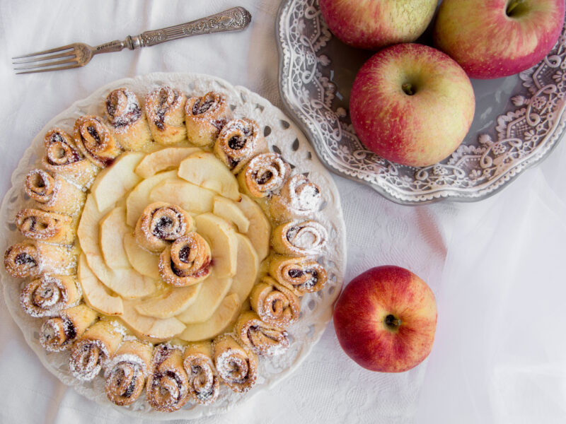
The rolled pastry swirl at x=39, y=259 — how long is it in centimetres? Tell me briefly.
The real-world length of the rolled pastry swirl at x=39, y=259 comes to approximately 5.2 cm.
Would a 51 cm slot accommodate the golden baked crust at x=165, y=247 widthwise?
yes
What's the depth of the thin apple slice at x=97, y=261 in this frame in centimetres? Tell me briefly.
The depth of the thin apple slice at x=97, y=261 is 46.4 cm.
